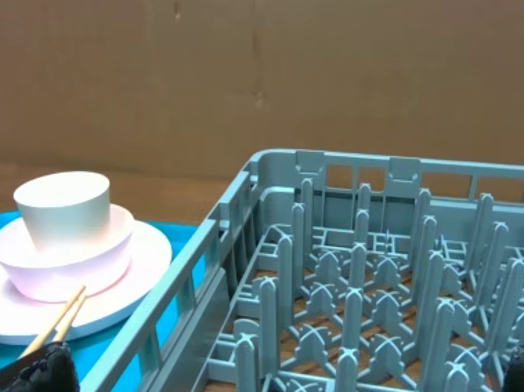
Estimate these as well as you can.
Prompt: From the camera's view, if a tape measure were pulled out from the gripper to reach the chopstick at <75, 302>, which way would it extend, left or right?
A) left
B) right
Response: A)

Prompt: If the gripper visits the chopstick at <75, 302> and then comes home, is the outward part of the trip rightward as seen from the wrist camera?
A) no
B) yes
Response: A)

